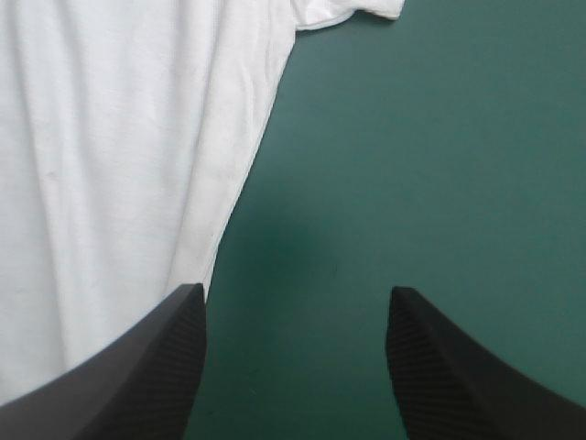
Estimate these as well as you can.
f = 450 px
I'd like the distance from the camera to the T-shirt near x=120, y=166. -> roughly 0.249 m
Does the T-shirt near x=120, y=166 lie on the left-hand or right-hand side of the gripper? -> left
